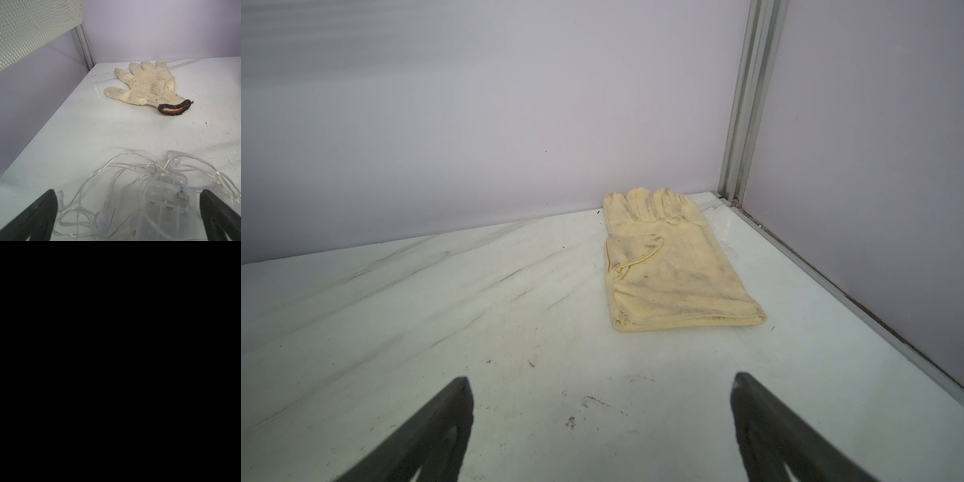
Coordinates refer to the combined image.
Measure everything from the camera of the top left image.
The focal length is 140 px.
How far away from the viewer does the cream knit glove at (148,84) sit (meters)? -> 0.309 m from the camera.
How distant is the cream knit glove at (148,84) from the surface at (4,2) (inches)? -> Approximately 9.6 in.
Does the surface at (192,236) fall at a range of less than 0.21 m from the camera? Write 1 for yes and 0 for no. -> 1
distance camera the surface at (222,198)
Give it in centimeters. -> 14.3 cm, roughly.
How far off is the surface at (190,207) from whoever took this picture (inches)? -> 5.7 in.
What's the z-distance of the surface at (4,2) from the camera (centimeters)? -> 12.2 cm.
